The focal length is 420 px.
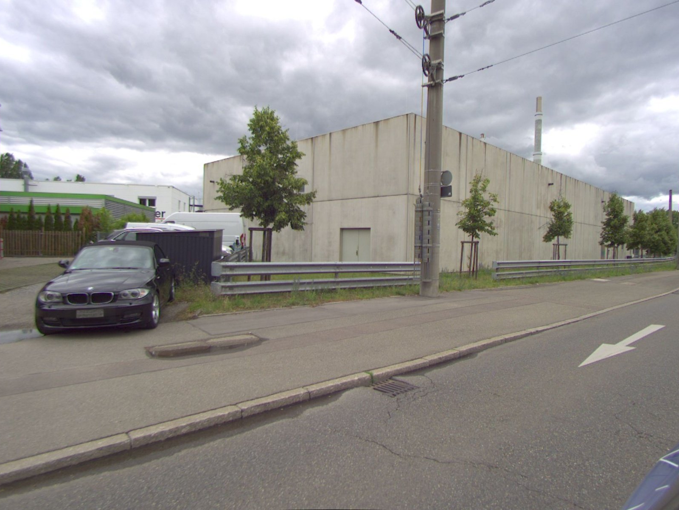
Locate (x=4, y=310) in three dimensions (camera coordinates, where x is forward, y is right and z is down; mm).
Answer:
(8038, -6437, 1019)

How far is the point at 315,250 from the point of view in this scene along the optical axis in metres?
24.3

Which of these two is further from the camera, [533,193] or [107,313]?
[533,193]

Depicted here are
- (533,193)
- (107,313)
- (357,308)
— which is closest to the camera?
(107,313)

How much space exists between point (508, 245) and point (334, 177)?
40.7 feet

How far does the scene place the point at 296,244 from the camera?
1006 inches

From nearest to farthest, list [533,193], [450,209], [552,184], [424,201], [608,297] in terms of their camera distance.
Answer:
[424,201], [608,297], [450,209], [533,193], [552,184]

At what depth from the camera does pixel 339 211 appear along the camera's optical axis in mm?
22953

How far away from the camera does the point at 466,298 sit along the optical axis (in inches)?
460

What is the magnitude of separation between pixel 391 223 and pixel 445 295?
29.6ft

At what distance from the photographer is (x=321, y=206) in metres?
24.0

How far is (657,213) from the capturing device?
1927 inches

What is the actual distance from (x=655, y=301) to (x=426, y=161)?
28.1 feet

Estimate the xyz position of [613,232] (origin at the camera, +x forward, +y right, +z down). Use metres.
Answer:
(32.48, 20.98, -1.65)

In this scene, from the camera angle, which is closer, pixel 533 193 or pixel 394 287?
pixel 394 287

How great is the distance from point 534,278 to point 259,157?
12.7 m

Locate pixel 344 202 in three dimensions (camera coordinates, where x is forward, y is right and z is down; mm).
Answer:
(22652, 283, -2723)

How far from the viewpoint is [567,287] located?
618 inches

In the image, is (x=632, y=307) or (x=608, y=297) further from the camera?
(x=608, y=297)

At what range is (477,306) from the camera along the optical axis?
10.5 m

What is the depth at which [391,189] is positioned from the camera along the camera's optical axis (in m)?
20.4

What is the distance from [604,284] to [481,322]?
1246 centimetres

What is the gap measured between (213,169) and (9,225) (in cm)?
1408
